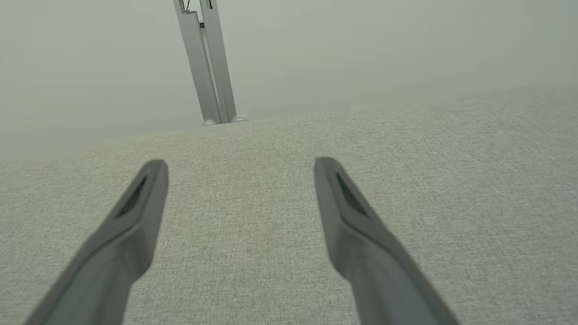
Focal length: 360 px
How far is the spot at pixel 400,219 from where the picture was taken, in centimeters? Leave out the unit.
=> 28.7
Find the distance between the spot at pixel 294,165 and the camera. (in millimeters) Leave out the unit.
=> 355
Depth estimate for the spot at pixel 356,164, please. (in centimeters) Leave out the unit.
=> 35.0
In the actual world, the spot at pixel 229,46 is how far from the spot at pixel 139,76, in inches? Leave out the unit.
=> 8.0
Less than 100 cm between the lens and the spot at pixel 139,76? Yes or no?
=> yes
